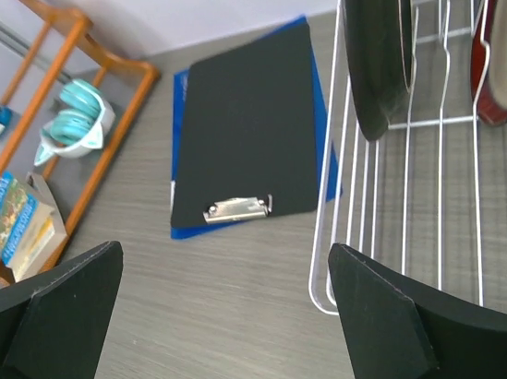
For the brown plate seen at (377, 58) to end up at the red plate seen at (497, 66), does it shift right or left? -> Right.
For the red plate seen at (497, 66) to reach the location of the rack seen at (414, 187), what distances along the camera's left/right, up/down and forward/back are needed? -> Left by 5.6 cm, down by 11.3 cm, forward by 4.6 cm.
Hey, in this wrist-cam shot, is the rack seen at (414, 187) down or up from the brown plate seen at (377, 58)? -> Down.
